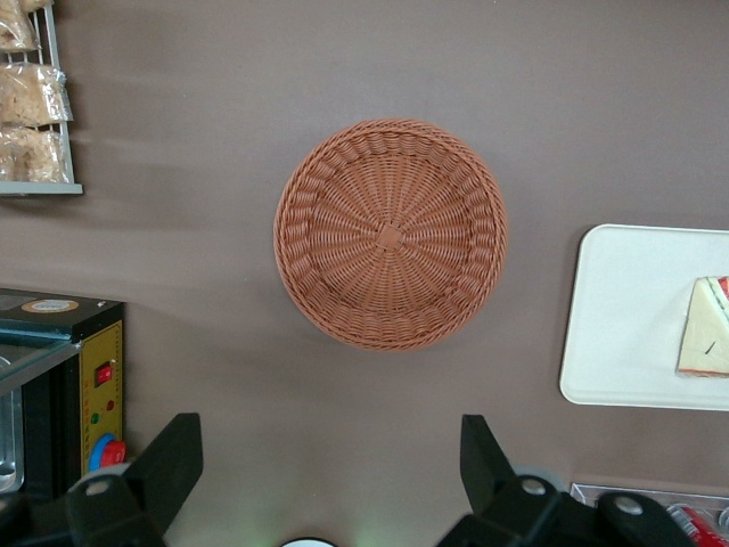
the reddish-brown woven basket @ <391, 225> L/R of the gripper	Right
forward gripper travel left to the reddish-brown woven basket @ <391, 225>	44.2 cm
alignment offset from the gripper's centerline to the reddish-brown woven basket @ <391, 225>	Right by 4.6 cm / up by 5.2 cm
